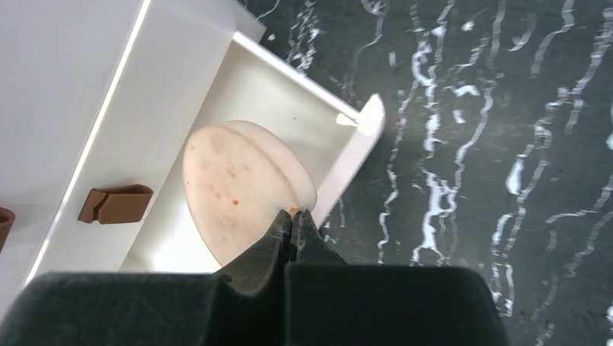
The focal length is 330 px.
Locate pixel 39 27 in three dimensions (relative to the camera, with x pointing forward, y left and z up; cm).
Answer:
(11.2, 8.9, 4.9)

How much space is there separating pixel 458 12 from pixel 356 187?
156mm

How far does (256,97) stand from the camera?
0.284 metres

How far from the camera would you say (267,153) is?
13.9 cm

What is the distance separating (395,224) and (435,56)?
13.8cm

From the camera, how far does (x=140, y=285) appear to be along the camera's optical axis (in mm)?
33

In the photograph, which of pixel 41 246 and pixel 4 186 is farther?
pixel 41 246

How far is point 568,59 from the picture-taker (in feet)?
0.781

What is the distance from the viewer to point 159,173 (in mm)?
215

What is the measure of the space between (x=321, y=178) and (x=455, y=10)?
166 millimetres

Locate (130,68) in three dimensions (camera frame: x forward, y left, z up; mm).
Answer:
(155, 81, 48)

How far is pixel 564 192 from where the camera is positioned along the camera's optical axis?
0.247m

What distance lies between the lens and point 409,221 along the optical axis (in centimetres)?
27.5

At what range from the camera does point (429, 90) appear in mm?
261

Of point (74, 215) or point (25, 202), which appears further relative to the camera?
point (74, 215)

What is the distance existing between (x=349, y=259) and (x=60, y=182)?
216mm

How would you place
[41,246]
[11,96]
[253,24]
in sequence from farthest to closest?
[253,24]
[41,246]
[11,96]

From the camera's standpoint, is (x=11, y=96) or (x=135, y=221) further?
(x=135, y=221)

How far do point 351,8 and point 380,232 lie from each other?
0.185 metres

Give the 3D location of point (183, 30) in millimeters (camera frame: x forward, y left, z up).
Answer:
(172, 63, 73)

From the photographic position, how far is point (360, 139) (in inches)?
7.88

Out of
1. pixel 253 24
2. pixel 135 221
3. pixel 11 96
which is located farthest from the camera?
pixel 253 24

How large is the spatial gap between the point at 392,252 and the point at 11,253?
246 mm
